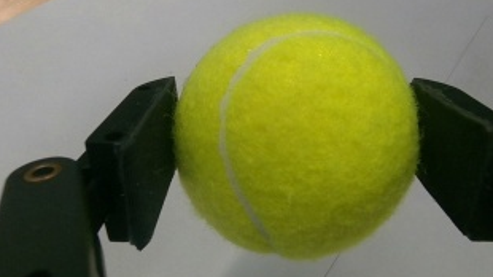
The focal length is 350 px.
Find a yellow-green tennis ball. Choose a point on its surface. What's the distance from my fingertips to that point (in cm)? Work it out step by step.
Where the fingertips would meet: at (285, 117), depth ≈ 10.8 cm
Yellow-green tennis ball: at (296, 121), depth ≈ 8.2 cm
Forward = object depth - fingertip depth = 8.2 - 10.8 = -2.6 cm
Right of the fingertips ≈ 0.2 cm
Down from the fingertips ≈ 0.2 cm
Total distance = √(forward² + right² + down²) = √((-2.6)² + 0.2² + 0.2²) = 2.6 cm
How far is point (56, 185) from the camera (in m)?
0.070
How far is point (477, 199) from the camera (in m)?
0.082
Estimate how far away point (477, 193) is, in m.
0.082
